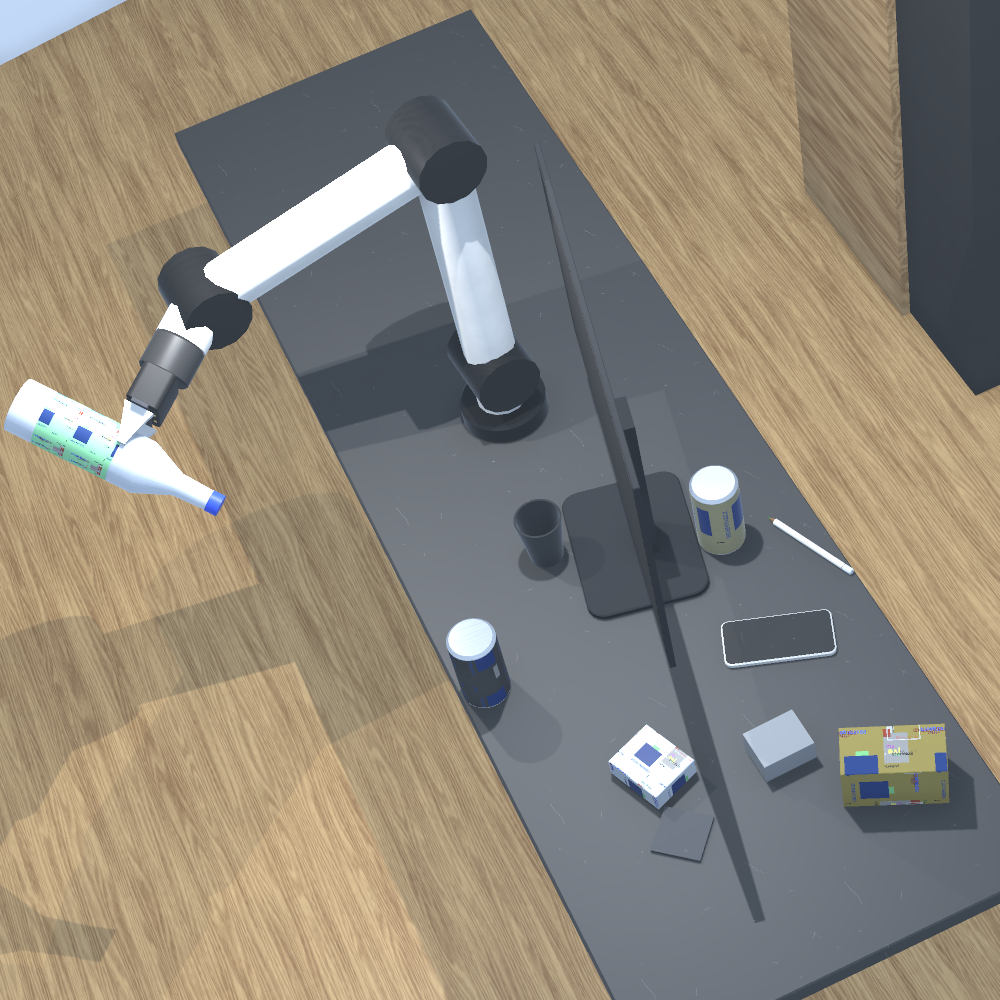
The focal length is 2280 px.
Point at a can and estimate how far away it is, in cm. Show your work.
Position in the image: (478, 662)
Edges: (455, 670), (502, 655)
Span in the image = √((502 − 455)² + (670 − 655)²) = 49 px
Real span ≈ 6.4 cm
Depth = focal length × real span / span in the image = 2280 × 6.4 / 49 = 297.8 cm
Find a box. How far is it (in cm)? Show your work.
Position in the image: (894, 765)
Edges: (840, 767), (947, 763)
Span in the image = √((947 − 840)² + (767 − 763)²) = 107 px
Real span ≈ 13.0 cm
Depth = focal length × real span / span in the image = 2280 × 13.0 / 107 = 277.0 cm
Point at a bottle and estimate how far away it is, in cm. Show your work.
Position in the image: (101, 446)
Edges: (13, 402), (221, 506)
Span in the image = √((221 − 13)² + (506 − 402)²) = 233 px
Real span ≈ 30.4 cm
Depth = focal length × real span / span in the image = 2280 × 30.4 / 233 = 297.5 cm
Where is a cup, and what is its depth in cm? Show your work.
Position in the image: (540, 531)
Edges: (528, 501), (558, 561)
Span in the image = √((558 − 528)² + (561 − 501)²) = 67 px
Real span ≈ 9.2 cm
Depth = focal length × real span / span in the image = 2280 × 9.2 / 67 = 313.1 cm
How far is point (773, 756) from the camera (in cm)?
287.1
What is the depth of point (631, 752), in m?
2.918
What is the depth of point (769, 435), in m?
4.123
